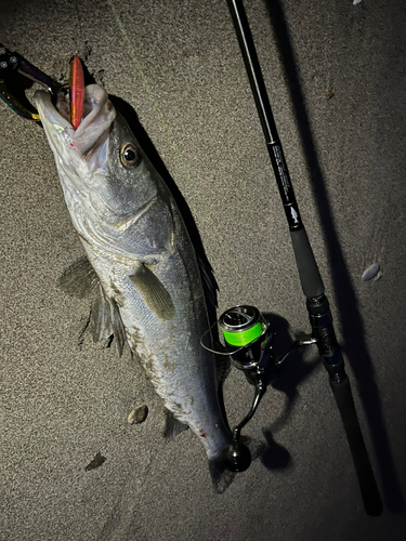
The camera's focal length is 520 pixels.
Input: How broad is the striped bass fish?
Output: ~108mm
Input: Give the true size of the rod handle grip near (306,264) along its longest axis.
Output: ~64mm
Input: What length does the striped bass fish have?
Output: ~387mm
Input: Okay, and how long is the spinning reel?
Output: ~160mm
